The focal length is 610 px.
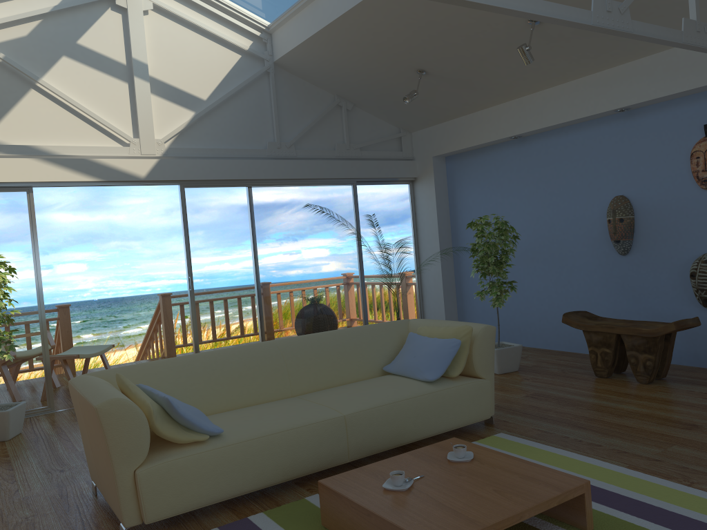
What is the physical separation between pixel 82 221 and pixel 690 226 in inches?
406

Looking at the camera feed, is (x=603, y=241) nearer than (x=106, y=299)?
Yes

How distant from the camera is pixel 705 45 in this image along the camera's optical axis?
3.73 metres

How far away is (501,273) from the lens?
17.1 ft

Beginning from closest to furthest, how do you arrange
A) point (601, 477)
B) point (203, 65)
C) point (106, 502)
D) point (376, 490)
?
1. point (376, 490)
2. point (601, 477)
3. point (106, 502)
4. point (203, 65)

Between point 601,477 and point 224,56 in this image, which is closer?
point 601,477

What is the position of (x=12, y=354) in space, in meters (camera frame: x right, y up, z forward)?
(-2.91, -0.76, 5.22)

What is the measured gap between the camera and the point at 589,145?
18.6 ft

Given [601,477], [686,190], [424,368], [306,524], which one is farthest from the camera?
[686,190]

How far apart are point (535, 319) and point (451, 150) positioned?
210cm

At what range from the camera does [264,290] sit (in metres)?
6.44

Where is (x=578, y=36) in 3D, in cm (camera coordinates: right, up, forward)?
(180, 183, 490)

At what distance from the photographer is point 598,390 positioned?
14.9 feet

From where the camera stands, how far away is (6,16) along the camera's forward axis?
5.23 m

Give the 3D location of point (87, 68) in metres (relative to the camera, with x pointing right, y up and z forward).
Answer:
(-2.42, 1.79, 5.57)

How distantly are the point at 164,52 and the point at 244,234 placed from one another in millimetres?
1925

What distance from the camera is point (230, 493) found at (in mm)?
2901

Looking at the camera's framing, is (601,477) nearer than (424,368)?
Yes

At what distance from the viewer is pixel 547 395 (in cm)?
455

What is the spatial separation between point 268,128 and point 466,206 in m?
2.42

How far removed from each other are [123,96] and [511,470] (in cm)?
488

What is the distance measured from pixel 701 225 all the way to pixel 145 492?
14.8 feet

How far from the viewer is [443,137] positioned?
23.1 ft
